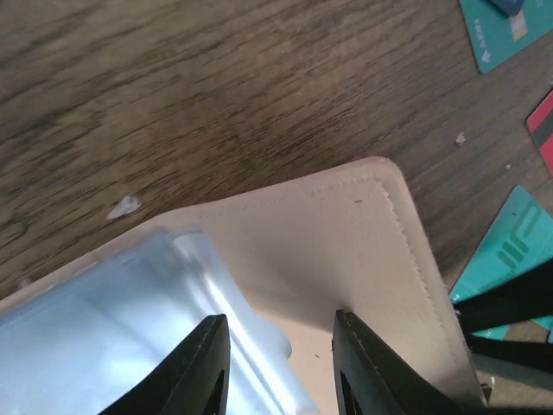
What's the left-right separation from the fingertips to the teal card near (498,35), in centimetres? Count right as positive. 9.5
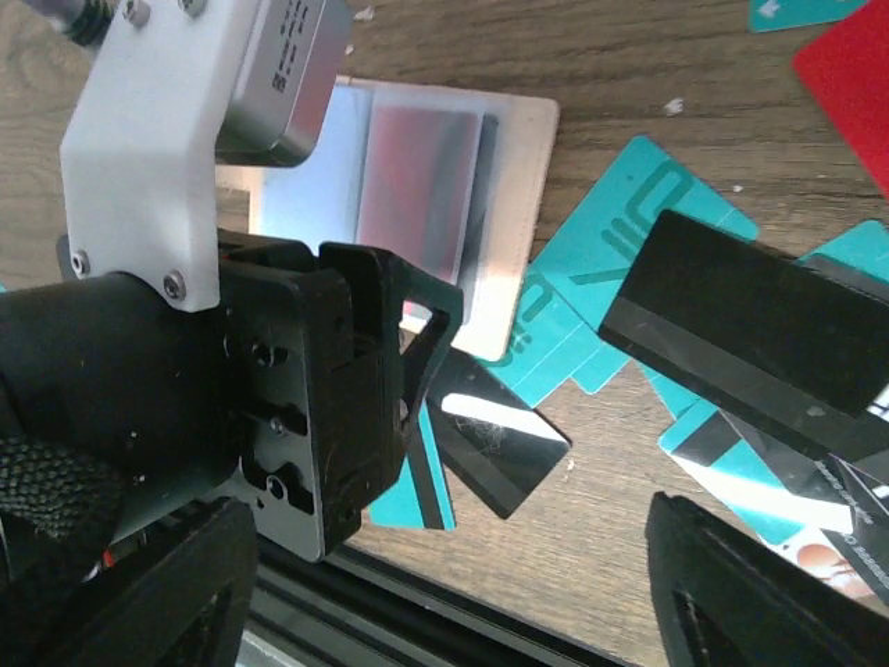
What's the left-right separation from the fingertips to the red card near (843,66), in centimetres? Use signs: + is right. 11.7
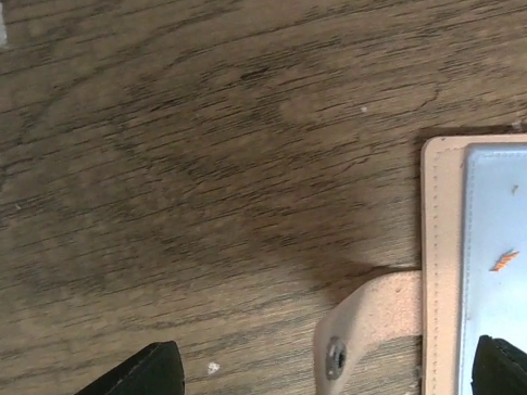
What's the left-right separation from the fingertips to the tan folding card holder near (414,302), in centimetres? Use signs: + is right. 2.8
